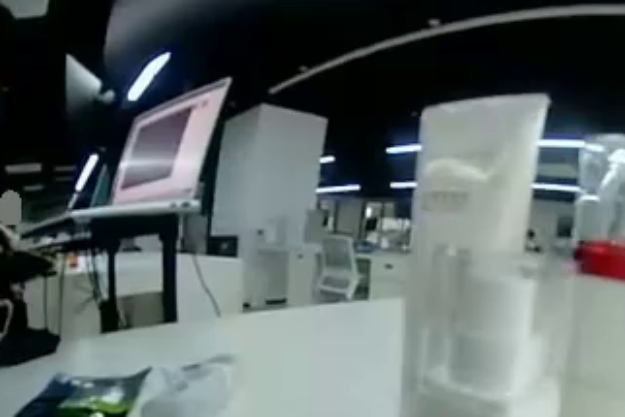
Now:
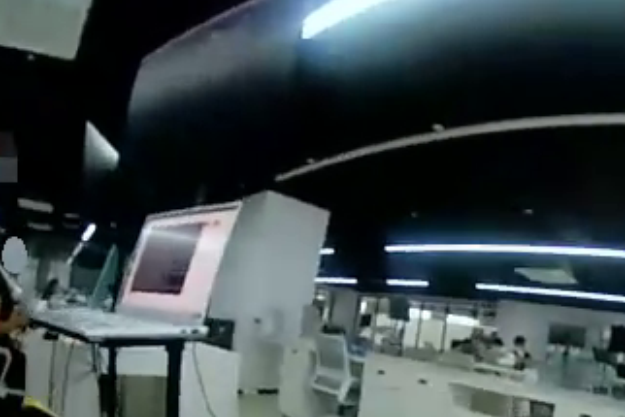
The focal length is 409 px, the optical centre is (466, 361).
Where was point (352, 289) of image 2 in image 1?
[356, 197]
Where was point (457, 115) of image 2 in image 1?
[452, 9]
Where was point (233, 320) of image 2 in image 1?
[236, 235]
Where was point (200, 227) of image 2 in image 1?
[189, 111]
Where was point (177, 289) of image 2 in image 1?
[167, 173]
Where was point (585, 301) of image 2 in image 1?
hidden
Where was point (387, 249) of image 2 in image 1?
[388, 151]
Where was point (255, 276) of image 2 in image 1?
[254, 189]
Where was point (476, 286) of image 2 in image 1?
hidden
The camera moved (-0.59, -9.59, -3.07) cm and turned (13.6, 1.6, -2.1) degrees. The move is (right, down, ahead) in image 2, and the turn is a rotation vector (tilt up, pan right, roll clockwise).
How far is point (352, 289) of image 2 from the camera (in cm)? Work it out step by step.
Same point in image 1: (356, 197)
Lens distortion: too large to triangulate
Estimated depth ~ 546.2 cm
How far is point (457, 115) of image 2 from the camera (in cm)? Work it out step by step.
Same point in image 1: (452, 9)
Lens distortion: too large to triangulate
Estimated depth ~ 270.7 cm
